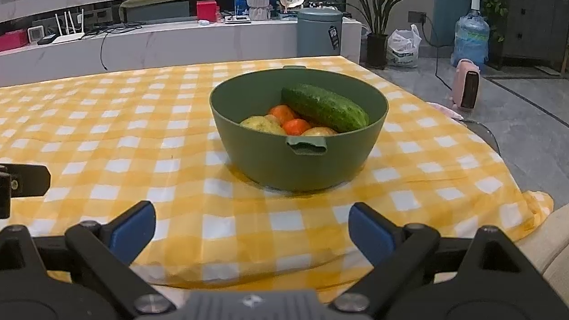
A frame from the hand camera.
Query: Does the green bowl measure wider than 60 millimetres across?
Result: Yes.
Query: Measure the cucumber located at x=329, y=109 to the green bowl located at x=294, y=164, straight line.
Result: 81 millimetres.
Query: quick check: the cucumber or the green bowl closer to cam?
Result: The green bowl.
